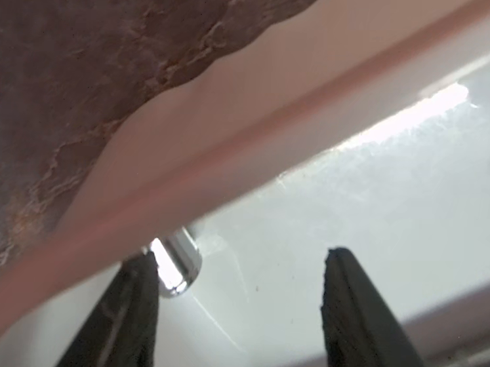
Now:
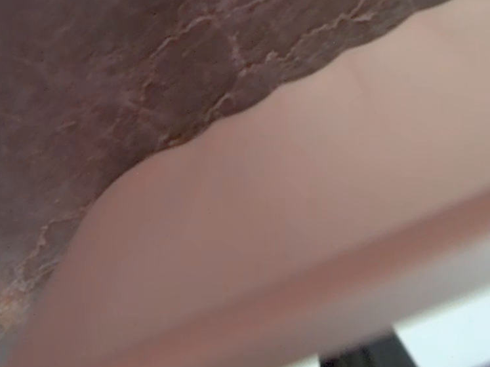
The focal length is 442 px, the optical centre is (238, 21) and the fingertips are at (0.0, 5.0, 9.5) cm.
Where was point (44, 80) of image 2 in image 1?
[55, 10]
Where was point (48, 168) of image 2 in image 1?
[59, 93]
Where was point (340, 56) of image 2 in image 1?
out of view
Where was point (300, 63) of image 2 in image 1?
out of view
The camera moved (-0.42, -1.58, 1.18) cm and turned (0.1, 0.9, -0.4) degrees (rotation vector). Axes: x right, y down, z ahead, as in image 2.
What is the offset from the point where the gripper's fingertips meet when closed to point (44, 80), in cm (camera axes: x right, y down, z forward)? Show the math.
Match in image 1: (55, 10)
Lens distortion: small
Without the rotation = (55, 10) rotated by (-0.1, -0.9, 0.4) degrees = (47, 9)
Shift in y = 9 − 80 = -71 px
Pixels from centre = 9 − 21 = -12 px
Depth = (focal length × move down − pixels from centre × move ahead) ÷ shift = (442 × (-1.58) − (-12) × 1.18) ÷ (-71) = (-698.36 − (-14.16)) ÷ (-71) = -684.2 ÷ (-71) = 9.6 cm
Right of the camera = (x − centre x) × depth ÷ focal length = (44 − 238) × 9.6 ÷ 442 = -4.2 cm
Down from the camera = (y − centre y) × depth ÷ focal length = (80 − 21) × 9.6 ÷ 442 = 1.3 cm
Offset = (right, down, depth) − fingertips = (-4.2, 1.3, 9.6) − (0.0, 5.0, 9.5) = (-4.2, -3.7, 0.1) cm
Is that point where the fingertips would close? no
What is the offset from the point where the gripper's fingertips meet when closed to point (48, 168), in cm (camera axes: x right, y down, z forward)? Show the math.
Match in image 1: (59, 93)
Lens distortion: small
Without the rotation = (59, 93) rotated by (-0.1, -0.9, 0.4) degrees = (50, 93)
Shift in y = 93 − 168 = -75 px
Pixels from centre = 93 − 21 = 72 px
Depth = (focal length × move down − pixels from centre × move ahead) ÷ shift = (442 × (-1.58) − 72 × 1.18) ÷ (-75) = (-698.36 − 84.96) ÷ (-75) = -783.32 ÷ (-75) = 10.4 cm
Right of the camera ≈ -4.5 cm
Down from the camera ≈ 3.2 cm
Offset = (right, down, depth) − fingertips = (-4.5, 3.2, 10.4) − (0.0, 5.0, 9.5) = (-4.5, -1.8, 0.9) cm
Is that point where the fingertips would close? no
